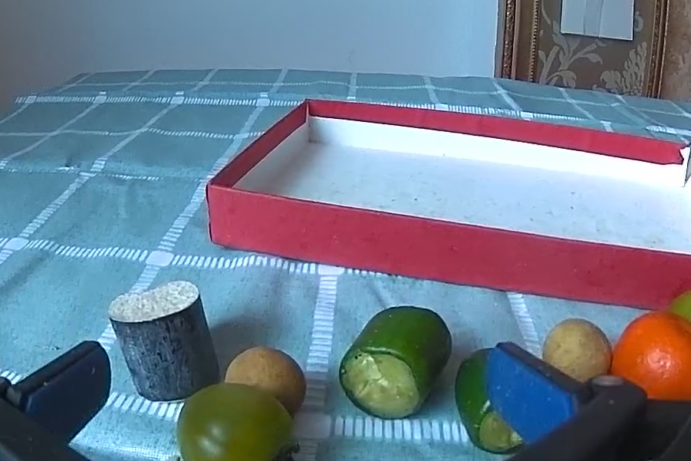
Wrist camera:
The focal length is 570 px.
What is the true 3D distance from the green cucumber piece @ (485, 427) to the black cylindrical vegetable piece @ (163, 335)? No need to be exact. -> 4 inches
